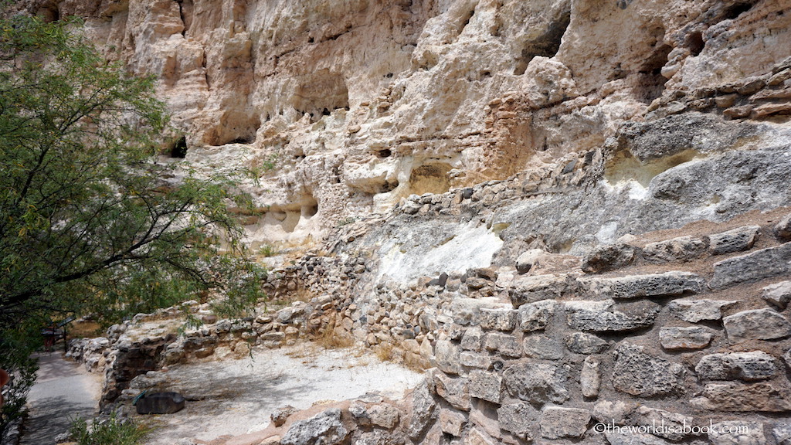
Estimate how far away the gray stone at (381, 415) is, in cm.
302.9
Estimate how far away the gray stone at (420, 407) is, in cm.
283.2
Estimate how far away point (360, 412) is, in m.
3.141
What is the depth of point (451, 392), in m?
2.598
